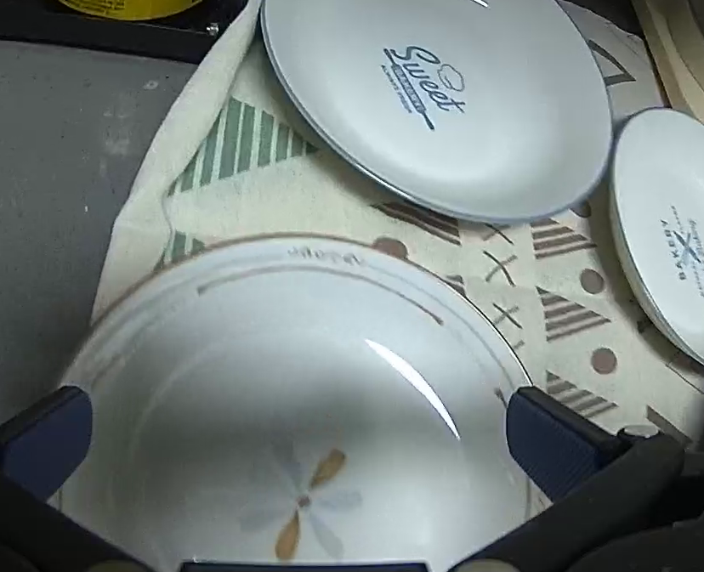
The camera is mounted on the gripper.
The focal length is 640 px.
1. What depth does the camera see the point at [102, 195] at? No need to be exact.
Around 25 cm.
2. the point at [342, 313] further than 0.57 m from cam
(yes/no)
No
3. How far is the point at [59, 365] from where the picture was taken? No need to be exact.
23 cm or so.
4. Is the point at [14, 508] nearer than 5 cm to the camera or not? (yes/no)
No
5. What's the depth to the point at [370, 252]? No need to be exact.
Roughly 25 cm from the viewpoint.
